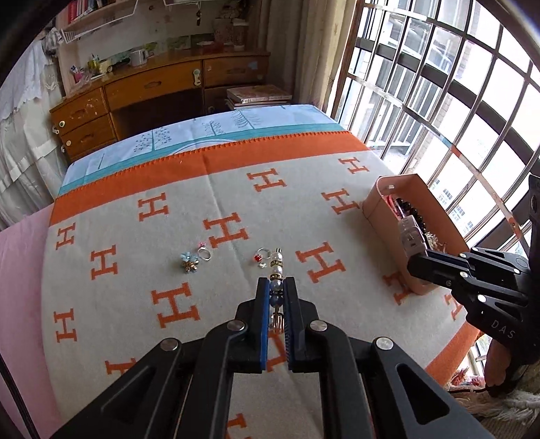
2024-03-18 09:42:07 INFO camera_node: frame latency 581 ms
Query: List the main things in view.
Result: Gripper, patterned cloth, small trinkets, open box, wooden cabinet, window, curtain
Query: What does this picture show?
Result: A black gripper reaches over a patterned cloth with small jewelry-like items on it, with an open box to the right and a wooden cabinet and window behind.
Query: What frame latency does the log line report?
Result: 581 ms
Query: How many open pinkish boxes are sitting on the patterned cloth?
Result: One
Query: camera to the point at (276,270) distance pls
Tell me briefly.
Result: Maybe 13.0 cm.
